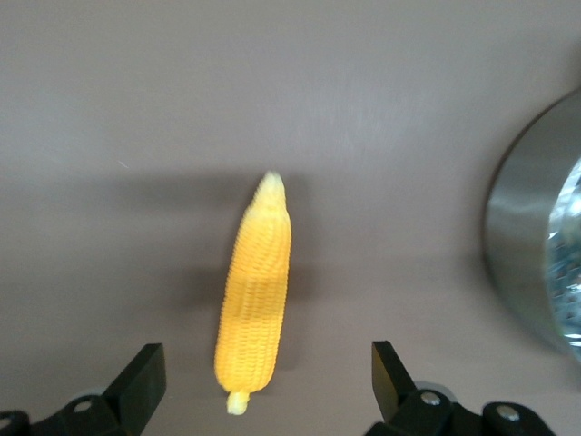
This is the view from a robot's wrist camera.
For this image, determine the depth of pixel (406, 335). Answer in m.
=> 0.32
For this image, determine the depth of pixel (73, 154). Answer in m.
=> 0.28
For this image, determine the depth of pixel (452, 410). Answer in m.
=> 0.10
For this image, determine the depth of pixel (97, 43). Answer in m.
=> 0.27
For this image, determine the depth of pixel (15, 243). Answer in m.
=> 0.30
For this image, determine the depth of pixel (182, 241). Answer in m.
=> 0.30
